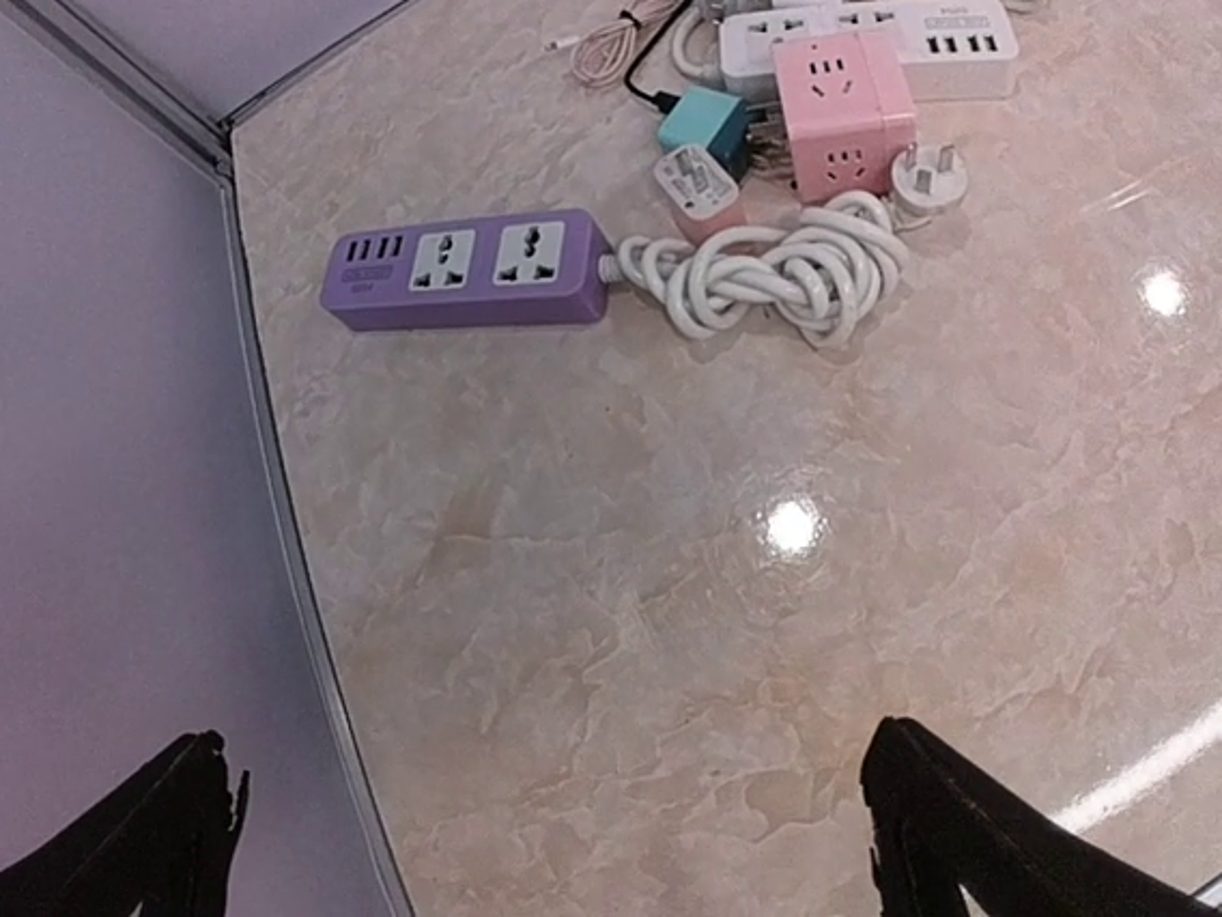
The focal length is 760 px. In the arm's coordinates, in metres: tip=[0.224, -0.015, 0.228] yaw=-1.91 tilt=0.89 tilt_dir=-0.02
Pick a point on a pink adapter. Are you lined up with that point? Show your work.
Pink adapter: pixel (842, 82)
Going straight down, the gripper lands at: (744, 707)
Offset right in the picture ≈ 0.083 m
Offset up in the picture ≈ 0.251 m
Picture right, in the arm's axes = (cos(yaw), sin(yaw)) = (cos(-1.91), sin(-1.91)) = (-0.333, -0.943)
Picture up, in the arm's axes = (-sin(yaw), cos(yaw)) = (0.943, -0.333)
Move = offset right · picture right + offset up · picture up = 0.083 · (-0.333, -0.943) + 0.251 · (0.943, -0.333) = (0.209, -0.162) m
Target = tip + move = (0.224, -0.015) + (0.209, -0.162) = (0.433, -0.177) m
Distance to move = √(0.209² + (-0.162)²) = 0.264 m
Lined up (within 0.02 m)? 0.264 ≥ 0.02, so no
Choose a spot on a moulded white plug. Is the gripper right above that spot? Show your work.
Moulded white plug: pixel (928, 173)
Going straight down, the gripper lands at: (744, 707)
Offset right in the picture ≈ 0.110 m
Offset up in the picture ≈ 0.202 m
Picture right, in the arm's axes = (cos(yaw), sin(yaw)) = (cos(-1.91), sin(-1.91)) = (-0.333, -0.943)
Picture up, in the arm's axes = (-sin(yaw), cos(yaw)) = (0.943, -0.333)
Move = offset right · picture right + offset up · picture up = 0.110 · (-0.333, -0.943) + 0.202 · (0.943, -0.333) = (0.154, -0.171) m
Target = tip + move = (0.224, -0.015) + (0.154, -0.171) = (0.378, -0.186) m
Distance to move = √(0.154² + (-0.171)²) = 0.230 m
Lined up (within 0.02 m)? 0.230 ≥ 0.02, so no
